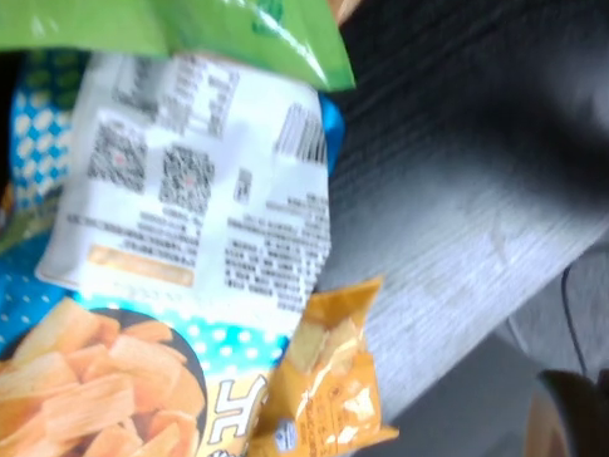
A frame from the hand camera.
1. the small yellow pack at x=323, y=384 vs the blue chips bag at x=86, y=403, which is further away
the small yellow pack
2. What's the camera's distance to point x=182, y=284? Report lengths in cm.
approx. 23.7 cm
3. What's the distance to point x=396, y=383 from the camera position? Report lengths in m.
approx. 0.354 m
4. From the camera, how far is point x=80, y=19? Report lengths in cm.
approx. 21.4 cm
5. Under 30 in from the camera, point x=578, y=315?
no
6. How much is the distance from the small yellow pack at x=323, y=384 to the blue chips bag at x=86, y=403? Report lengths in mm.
approx. 105 mm
